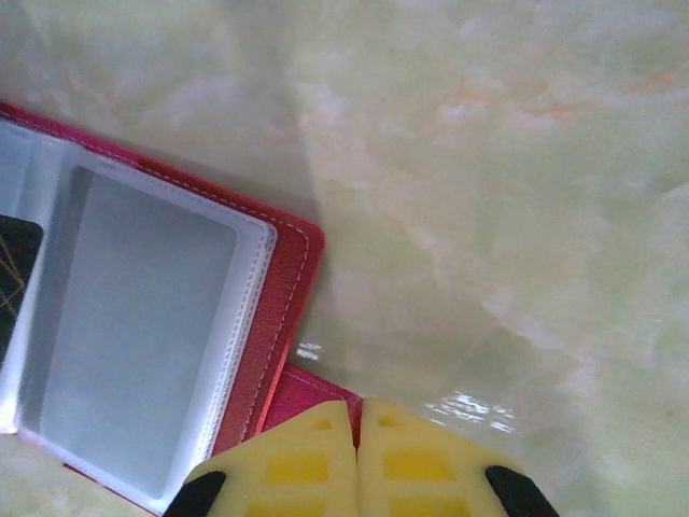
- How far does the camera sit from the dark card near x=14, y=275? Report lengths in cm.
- About 10.3 cm.
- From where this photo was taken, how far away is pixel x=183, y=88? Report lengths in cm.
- About 11.5 cm.
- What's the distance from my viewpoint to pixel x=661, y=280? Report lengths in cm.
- About 10.3 cm.
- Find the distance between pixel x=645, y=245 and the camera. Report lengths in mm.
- About 103 mm.
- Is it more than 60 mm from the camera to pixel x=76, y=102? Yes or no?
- Yes.
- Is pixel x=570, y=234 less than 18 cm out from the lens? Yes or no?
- Yes.
